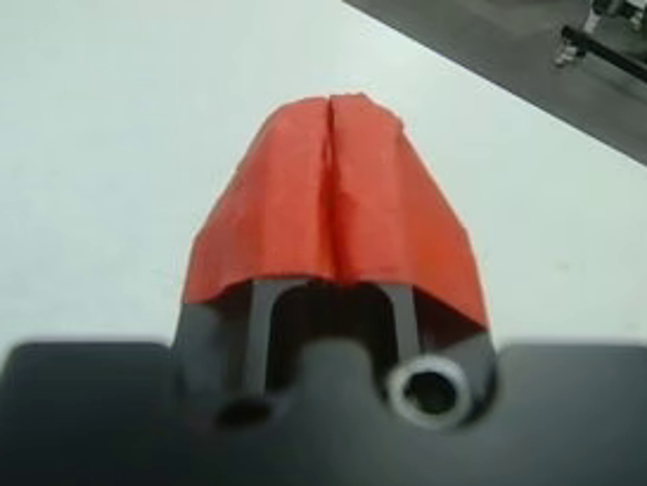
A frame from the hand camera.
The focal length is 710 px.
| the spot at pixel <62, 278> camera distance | 31.9 centimeters |
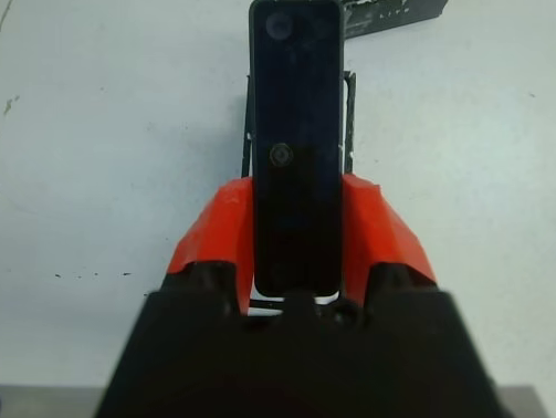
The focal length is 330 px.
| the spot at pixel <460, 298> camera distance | 15.5 centimeters |
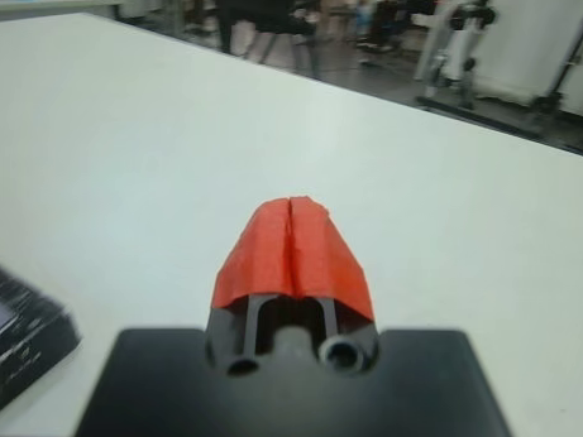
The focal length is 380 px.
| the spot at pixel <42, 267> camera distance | 23.7 centimeters |
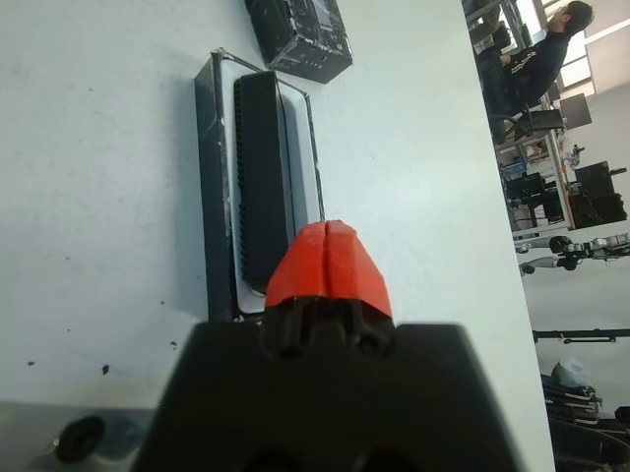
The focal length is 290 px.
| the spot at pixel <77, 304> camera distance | 8.5 centimeters |
